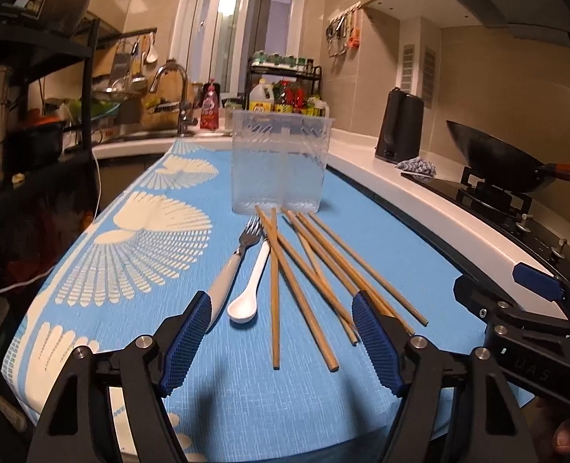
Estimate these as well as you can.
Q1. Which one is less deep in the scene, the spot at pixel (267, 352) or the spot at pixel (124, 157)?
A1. The spot at pixel (267, 352).

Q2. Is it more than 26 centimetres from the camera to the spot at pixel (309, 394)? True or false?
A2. False.

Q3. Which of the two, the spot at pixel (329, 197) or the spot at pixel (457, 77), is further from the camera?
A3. The spot at pixel (457, 77).

